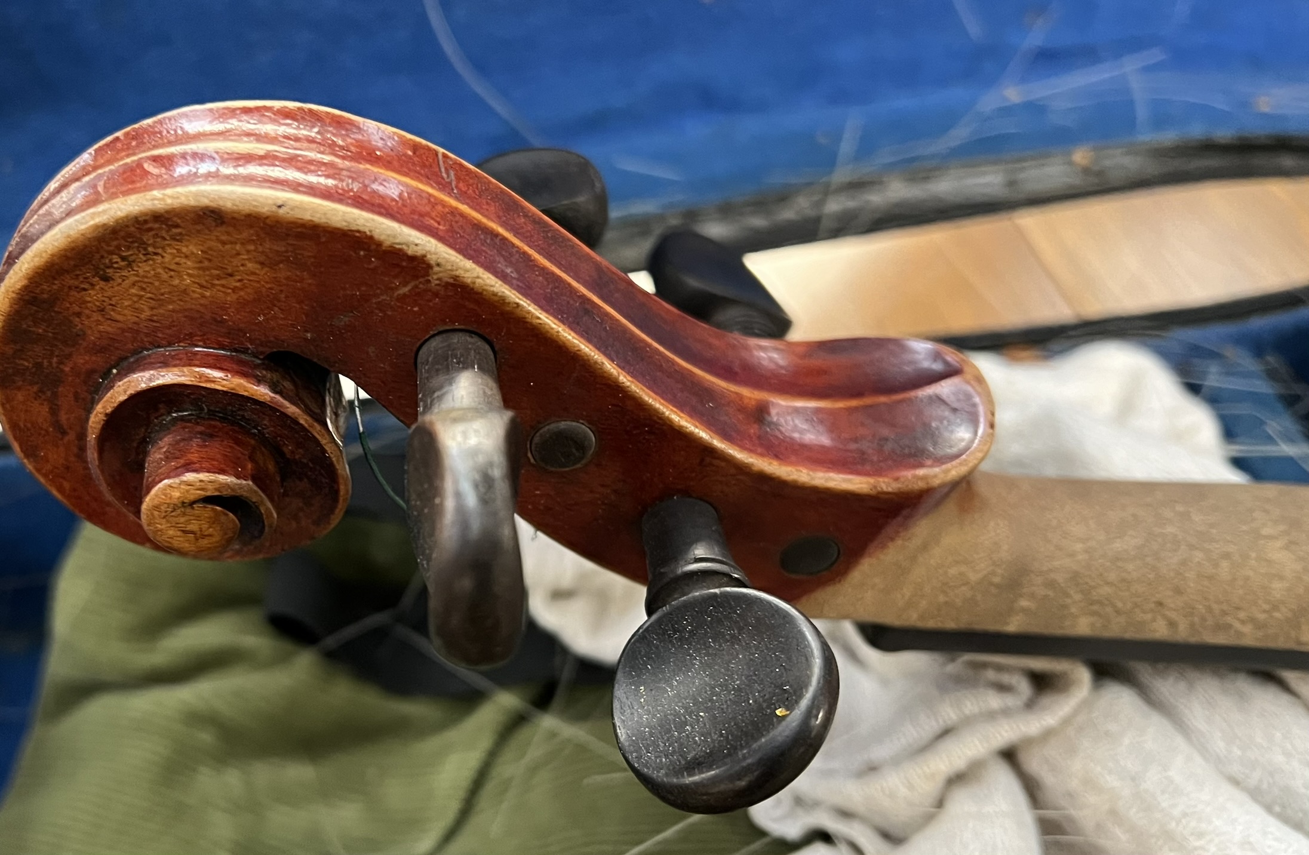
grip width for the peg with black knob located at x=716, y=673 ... 2.2 centimetres
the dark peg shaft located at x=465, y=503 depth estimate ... 11.8 centimetres
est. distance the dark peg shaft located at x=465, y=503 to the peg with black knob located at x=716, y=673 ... 3.4 centimetres
